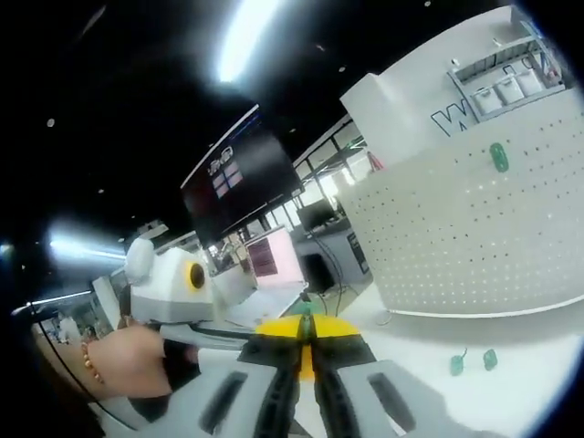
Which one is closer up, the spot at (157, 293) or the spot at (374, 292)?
the spot at (157, 293)
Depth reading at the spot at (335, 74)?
205.6 cm
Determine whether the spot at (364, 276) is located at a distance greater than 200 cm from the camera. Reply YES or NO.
YES
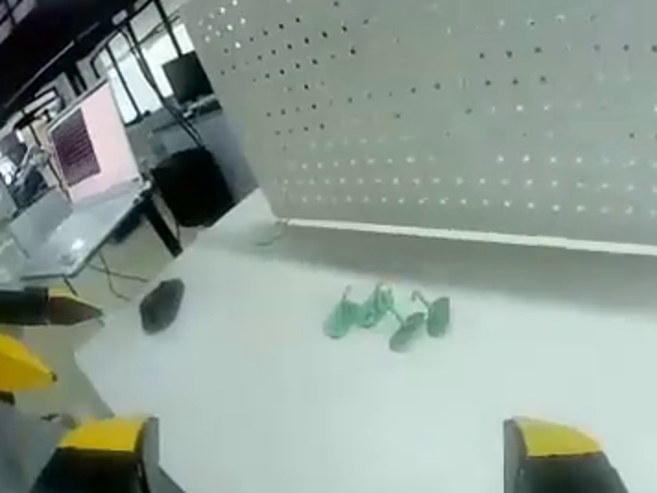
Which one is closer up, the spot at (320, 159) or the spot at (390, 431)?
the spot at (390, 431)
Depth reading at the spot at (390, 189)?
45.0 cm
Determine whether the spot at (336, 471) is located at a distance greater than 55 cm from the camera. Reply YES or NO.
NO
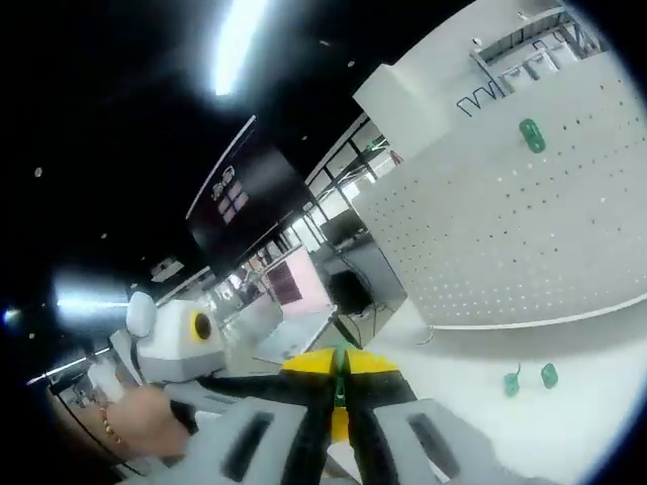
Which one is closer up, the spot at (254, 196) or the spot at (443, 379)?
the spot at (443, 379)
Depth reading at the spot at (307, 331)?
64.8 cm
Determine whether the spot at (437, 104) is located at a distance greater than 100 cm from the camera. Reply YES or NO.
YES
